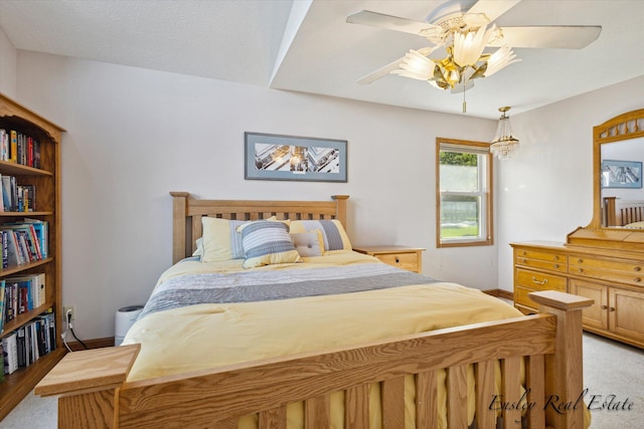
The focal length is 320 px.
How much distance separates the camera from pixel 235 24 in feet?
7.79

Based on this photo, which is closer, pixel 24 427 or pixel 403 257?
pixel 24 427

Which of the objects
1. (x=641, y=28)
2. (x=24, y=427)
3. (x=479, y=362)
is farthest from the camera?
(x=641, y=28)

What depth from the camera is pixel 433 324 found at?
1.11 meters

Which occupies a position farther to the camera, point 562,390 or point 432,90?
point 432,90

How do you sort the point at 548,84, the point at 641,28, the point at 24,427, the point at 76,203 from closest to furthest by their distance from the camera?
the point at 24,427
the point at 641,28
the point at 76,203
the point at 548,84

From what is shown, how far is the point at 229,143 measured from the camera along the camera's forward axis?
2947 mm

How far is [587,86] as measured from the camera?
10.00ft

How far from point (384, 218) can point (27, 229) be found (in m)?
3.10

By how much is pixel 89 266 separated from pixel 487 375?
286 cm

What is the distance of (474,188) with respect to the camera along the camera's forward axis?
4211 mm

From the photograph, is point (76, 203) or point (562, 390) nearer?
point (562, 390)

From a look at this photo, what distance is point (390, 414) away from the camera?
904 millimetres

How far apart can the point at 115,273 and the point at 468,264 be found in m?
3.86

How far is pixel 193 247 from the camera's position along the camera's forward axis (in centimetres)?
279

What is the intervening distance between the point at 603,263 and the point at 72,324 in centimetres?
443

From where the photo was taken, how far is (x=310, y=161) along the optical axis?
3232 millimetres

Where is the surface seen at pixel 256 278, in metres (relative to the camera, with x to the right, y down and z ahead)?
(-0.36, 0.36, 1.74)

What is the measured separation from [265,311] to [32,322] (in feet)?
6.98

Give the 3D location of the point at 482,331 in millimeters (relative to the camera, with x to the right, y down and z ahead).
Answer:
(514, 374, 1011)

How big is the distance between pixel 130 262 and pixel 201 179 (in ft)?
3.01

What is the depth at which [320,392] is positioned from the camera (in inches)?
32.6

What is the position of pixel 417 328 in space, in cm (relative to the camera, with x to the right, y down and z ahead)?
(33, 39, 108)
